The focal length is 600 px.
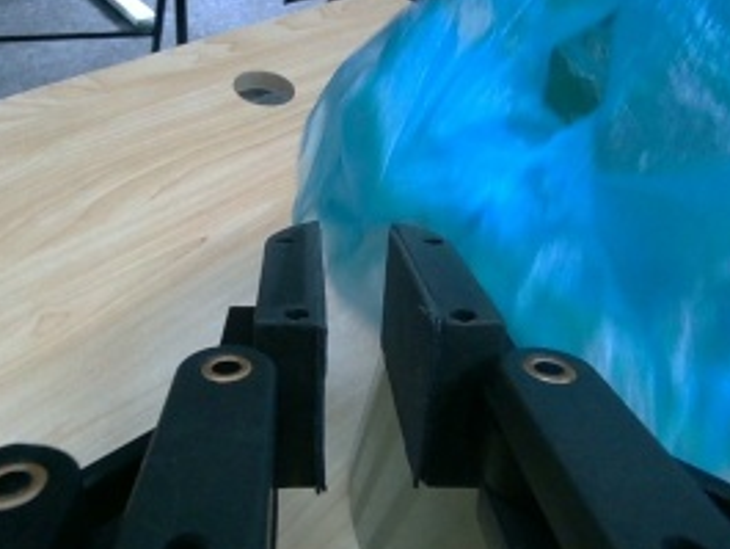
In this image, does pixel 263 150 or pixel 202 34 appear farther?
pixel 202 34

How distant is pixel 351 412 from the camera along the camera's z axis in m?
0.305

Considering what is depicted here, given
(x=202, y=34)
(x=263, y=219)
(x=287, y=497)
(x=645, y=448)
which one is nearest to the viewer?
(x=645, y=448)

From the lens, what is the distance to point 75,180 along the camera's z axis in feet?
1.186

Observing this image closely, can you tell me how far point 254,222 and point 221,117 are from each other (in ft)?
0.365

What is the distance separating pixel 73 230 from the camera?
0.335 metres

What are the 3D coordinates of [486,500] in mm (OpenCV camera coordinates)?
(15, 28, 77)

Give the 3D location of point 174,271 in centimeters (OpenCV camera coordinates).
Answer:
(-11.0, -0.2, 33.5)

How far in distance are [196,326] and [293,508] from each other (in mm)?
107

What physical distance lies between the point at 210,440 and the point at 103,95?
1.423 feet

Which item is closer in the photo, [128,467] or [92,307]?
[128,467]

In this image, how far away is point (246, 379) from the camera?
6.8cm

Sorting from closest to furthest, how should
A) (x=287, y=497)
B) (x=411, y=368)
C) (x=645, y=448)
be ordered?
1. (x=645, y=448)
2. (x=411, y=368)
3. (x=287, y=497)

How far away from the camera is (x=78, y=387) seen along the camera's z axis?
0.276 metres

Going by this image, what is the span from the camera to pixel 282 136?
0.438 m

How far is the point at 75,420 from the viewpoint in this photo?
0.872 ft

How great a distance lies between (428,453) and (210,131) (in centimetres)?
38.4

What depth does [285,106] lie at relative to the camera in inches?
18.26

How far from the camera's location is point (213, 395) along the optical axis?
0.065 meters

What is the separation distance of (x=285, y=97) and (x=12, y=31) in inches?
54.22

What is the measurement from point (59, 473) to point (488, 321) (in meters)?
0.052

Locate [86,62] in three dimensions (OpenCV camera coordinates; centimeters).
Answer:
(-70.7, -54.0, 143.5)

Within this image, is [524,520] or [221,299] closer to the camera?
[524,520]
